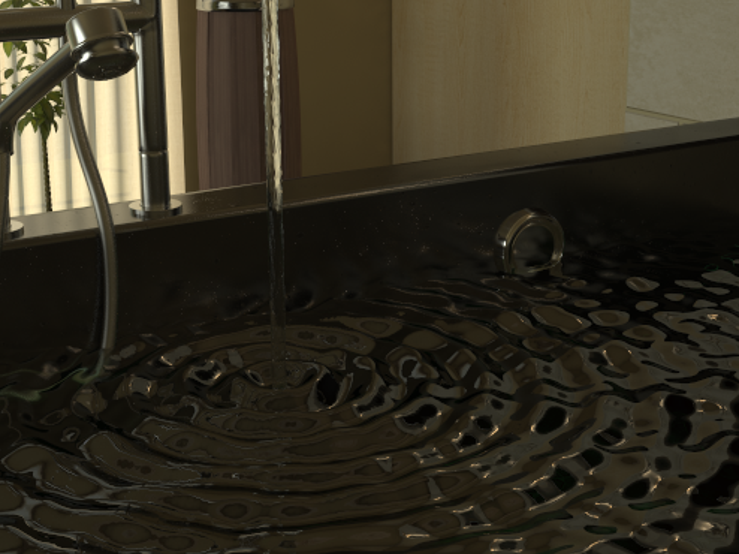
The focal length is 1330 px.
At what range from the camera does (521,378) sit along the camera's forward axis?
3.92 ft

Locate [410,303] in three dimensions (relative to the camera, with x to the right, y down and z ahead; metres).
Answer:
(0.04, 0.03, 1.40)

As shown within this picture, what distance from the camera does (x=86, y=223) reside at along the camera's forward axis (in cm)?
127

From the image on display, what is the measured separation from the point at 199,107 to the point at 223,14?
0.74 ft

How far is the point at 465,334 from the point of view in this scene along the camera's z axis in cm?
130

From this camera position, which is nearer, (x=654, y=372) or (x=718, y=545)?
(x=718, y=545)

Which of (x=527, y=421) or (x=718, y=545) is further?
(x=527, y=421)

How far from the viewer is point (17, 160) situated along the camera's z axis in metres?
3.42

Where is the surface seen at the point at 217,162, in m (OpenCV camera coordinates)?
(-0.34, -0.25, 2.93)

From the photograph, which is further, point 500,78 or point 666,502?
point 500,78

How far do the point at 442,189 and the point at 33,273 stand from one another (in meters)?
0.46

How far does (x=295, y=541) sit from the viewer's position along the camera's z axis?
0.90 meters

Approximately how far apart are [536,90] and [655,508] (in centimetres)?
254

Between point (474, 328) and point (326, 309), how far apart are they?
17 cm

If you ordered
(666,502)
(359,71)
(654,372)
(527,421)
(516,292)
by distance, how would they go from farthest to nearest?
(359,71) → (516,292) → (654,372) → (527,421) → (666,502)

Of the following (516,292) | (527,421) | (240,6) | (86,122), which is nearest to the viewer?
(527,421)

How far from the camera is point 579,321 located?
1336mm

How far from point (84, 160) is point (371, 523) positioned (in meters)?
0.50

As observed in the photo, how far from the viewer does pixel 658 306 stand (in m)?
1.38

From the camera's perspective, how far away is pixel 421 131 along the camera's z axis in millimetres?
3889

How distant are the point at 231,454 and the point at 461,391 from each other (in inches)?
9.2

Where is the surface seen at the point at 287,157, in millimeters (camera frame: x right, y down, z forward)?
(-183, -266, 2951)

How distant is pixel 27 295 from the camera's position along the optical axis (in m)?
1.23
